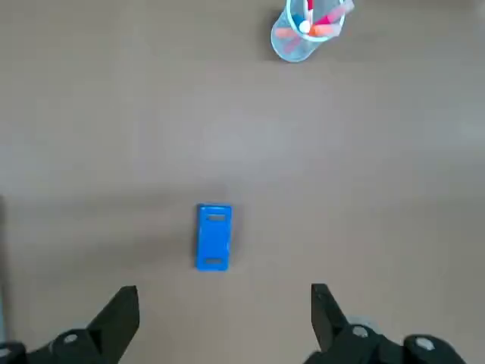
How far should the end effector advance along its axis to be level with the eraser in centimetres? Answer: 31.2 centimeters
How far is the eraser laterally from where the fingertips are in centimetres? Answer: 4.0 centimeters left
